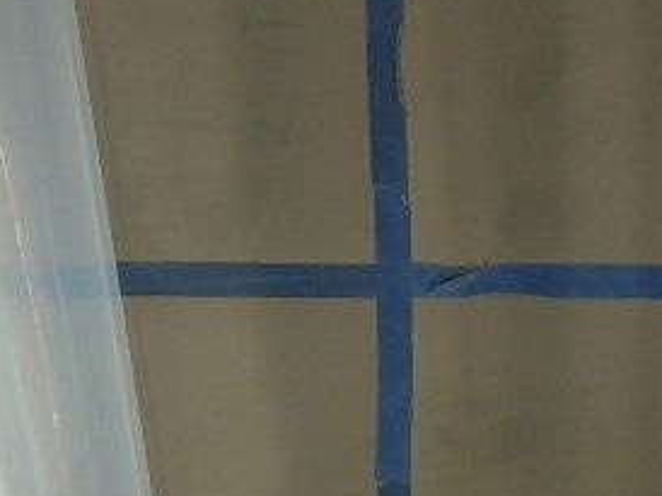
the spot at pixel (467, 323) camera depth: 31.0 centimetres
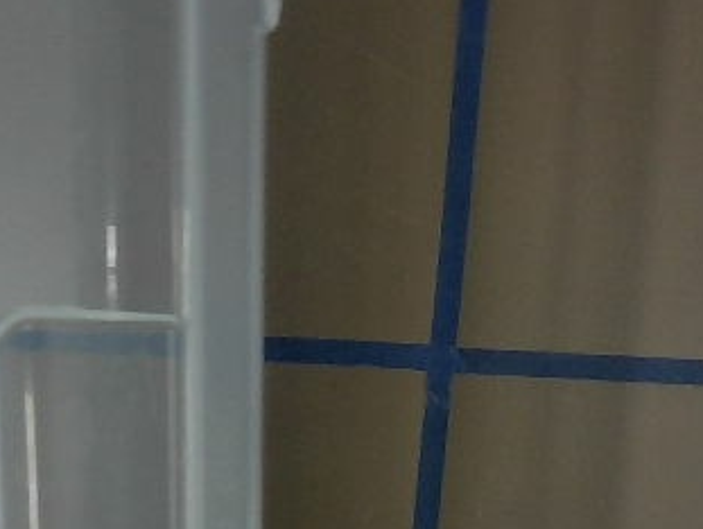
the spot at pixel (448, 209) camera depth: 39.4 centimetres
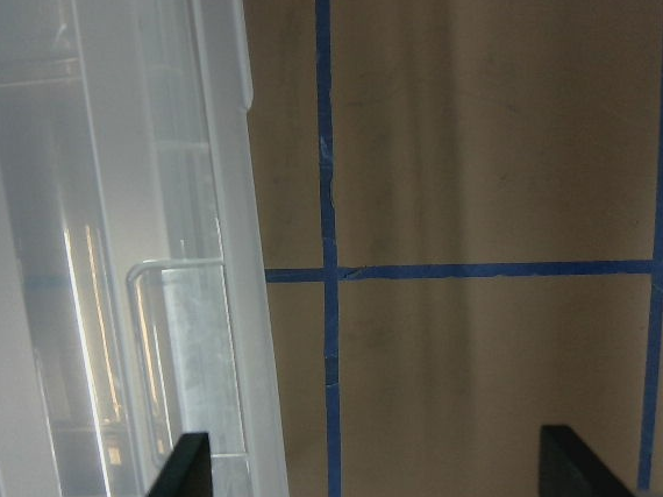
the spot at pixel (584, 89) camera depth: 37.0 centimetres
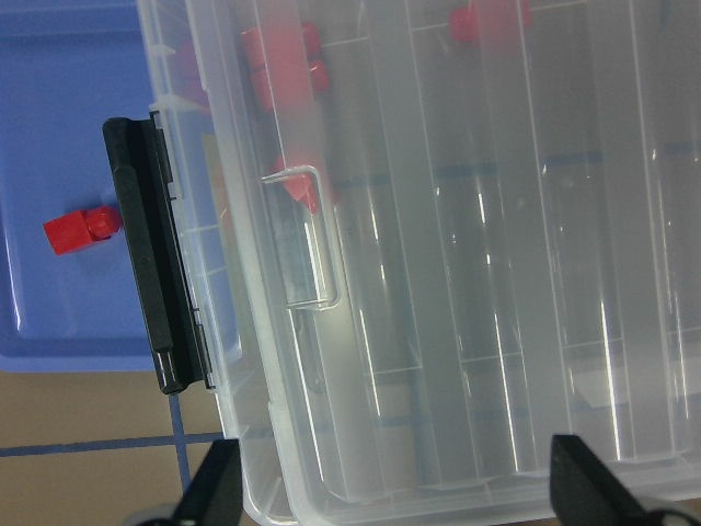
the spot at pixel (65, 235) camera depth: 44.8 centimetres
